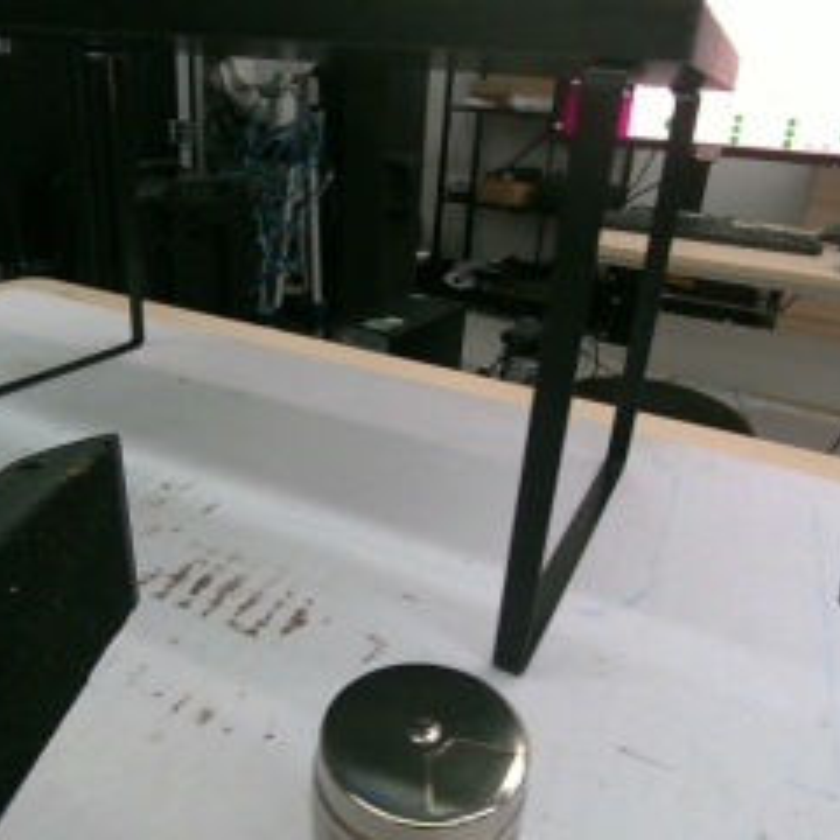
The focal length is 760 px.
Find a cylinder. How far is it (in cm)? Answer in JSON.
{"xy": [421, 757], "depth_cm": 13.9}
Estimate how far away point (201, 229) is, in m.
2.061
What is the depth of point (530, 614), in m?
0.259
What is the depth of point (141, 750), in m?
0.231
